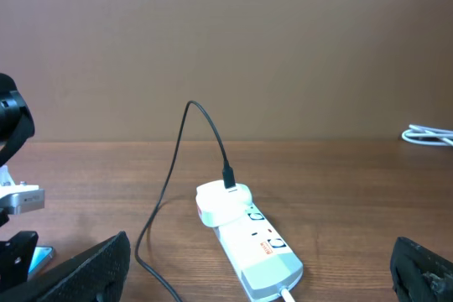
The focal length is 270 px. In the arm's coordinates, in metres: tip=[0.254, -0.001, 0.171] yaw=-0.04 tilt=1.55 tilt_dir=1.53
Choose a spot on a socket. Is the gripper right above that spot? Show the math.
Socket: at (250, 243)
Going straight down, the gripper lands: below the picture
Error right in the picture: about -0.016 m
Error up in the picture: about 0.164 m
Picture right, in the arm's axes = (cos(yaw), sin(yaw)) = (cos(-0.04), sin(-0.04)) = (0.999, -0.040)
Picture up, in the arm's axes = (-sin(yaw), cos(yaw)) = (0.040, 0.999)
Move = error right * picture right + error up * picture up = -0.016 * (0.999, -0.040) + 0.164 * (0.040, 0.999) = (-0.009, 0.164) m
New position = tip + move = (0.254, -0.001) + (-0.009, 0.164) = (0.245, 0.163) m
Distance to move = sqrt((-0.009)^2 + 0.164^2) = 0.164 m
Lined up (within 0.02 m)? 0.164 >= 0.02, so no
